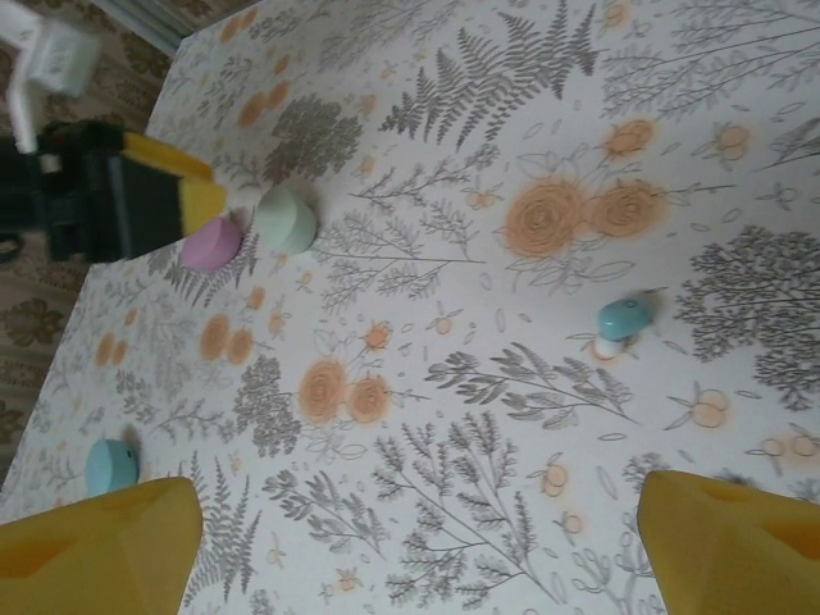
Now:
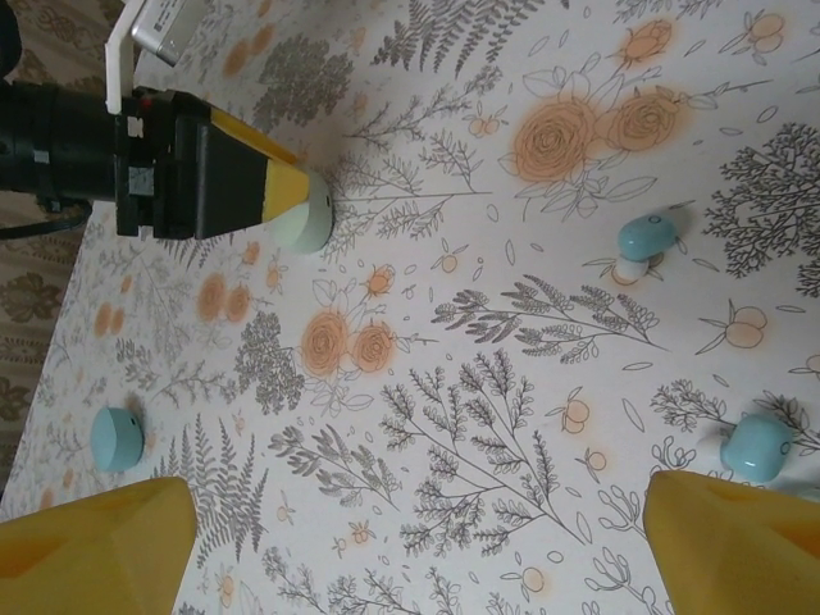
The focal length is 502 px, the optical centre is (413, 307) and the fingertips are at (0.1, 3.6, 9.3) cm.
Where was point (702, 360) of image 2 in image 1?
[670, 436]
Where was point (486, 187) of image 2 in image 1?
[480, 257]
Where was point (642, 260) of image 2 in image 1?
[619, 340]
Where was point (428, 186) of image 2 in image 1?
[427, 250]
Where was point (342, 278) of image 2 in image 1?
[342, 330]
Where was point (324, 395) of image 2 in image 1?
[319, 443]
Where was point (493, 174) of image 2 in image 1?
[488, 245]
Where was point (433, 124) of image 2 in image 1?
[434, 193]
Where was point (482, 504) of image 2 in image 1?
[465, 559]
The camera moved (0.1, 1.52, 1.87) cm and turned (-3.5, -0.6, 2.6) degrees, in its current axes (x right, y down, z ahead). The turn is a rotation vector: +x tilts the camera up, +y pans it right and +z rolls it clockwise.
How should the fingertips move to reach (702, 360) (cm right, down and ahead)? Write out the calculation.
Same point in image 1: (670, 436)
Lens distortion: small
Corrected for the turn = (670, 436) rotated by (3.5, 0.6, -2.6) degrees = (678, 393)
Parallax in y = 393 - 360 = 33 px
Pixels from centre = 393 - 307 = 86 px
Depth = (focal length × move down - pixels from centre × move ahead) / parallax = (502 × 1.52 - 86 × 1.87) / 33 = (763.04 - 160.82) / 33 = 602.22 / 33 = 18.2 cm
Right of the camera = (x - centre x) × depth / focal length = (702 - 413) × 18.2 / 502 = 10.5 cm
Down from the camera = (y - centre y) × depth / focal length = (360 - 307) × 18.2 / 502 = 1.9 cm
Offset = (right, down, depth) - fingertips = (10.5, 1.9, 18.2) - (0.1, 3.6, 9.3) = (10.4, -1.7, 8.9) cm
Between the fingers? no
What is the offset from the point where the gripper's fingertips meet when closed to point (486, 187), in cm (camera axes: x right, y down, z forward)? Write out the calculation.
Same point in image 1: (480, 257)
Lens distortion: small
Corrected for the turn = (480, 257) rotated by (3.5, 0.6, -2.6) degrees = (483, 223)
Parallax in y = 223 - 187 = 36 px
Pixels from centre = 223 - 307 = -84 px
Depth = (focal length × move down - pixels from centre × move ahead) / parallax = (502 × 1.52 - (-84) × 1.87) / 36 = (763.04 - (-157.08)) / 36 = 920.12 / 36 = 25.6 cm
Right of the camera = (x - centre x) × depth / focal length = (486 - 413) × 25.6 / 502 = 3.7 cm
Down from the camera = (y - centre y) × depth / focal length = (187 - 307) × 25.6 / 502 = -6.1 cm
Offset = (right, down, depth) - fingertips = (3.7, -6.1, 25.6) - (0.1, 3.6, 9.3) = (3.6, -9.7, 16.3) cm
Between the fingers? no
